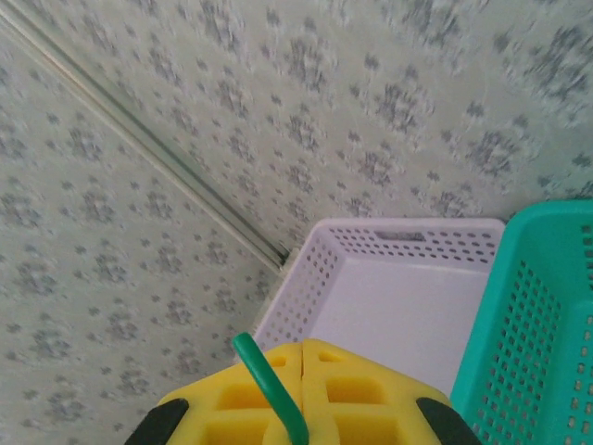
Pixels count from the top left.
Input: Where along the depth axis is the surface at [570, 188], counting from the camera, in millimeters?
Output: 290 millimeters.
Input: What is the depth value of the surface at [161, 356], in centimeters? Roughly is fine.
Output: 56 centimeters.
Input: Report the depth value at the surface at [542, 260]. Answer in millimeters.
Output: 310 millimeters.
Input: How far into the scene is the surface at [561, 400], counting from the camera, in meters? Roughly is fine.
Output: 0.30 meters.
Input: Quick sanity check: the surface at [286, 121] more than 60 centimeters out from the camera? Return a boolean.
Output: False
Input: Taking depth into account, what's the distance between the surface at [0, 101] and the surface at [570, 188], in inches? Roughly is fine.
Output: 24 inches.
